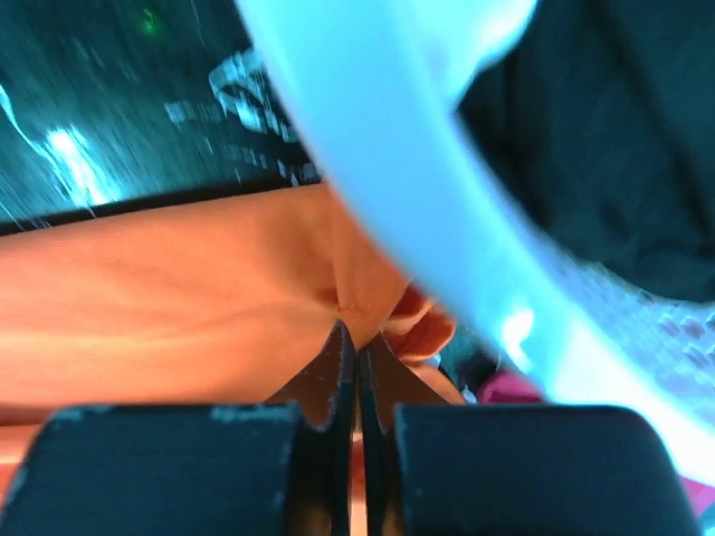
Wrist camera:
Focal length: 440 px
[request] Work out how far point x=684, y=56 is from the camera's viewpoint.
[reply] Somewhere near 7.6 cm.
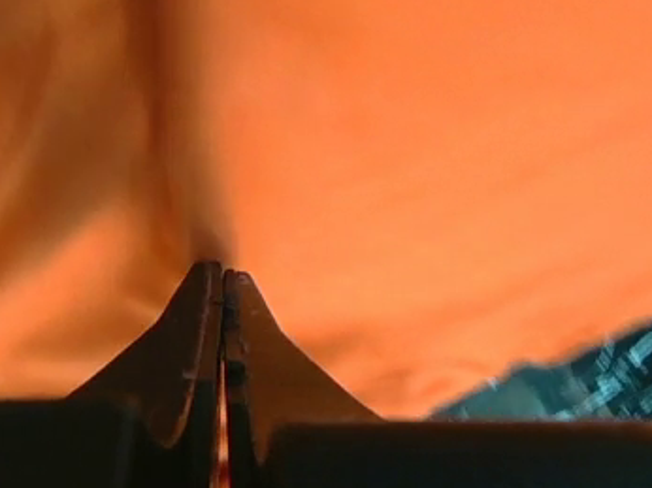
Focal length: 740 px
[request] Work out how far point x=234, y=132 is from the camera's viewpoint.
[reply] Somewhere near 13.5 cm.
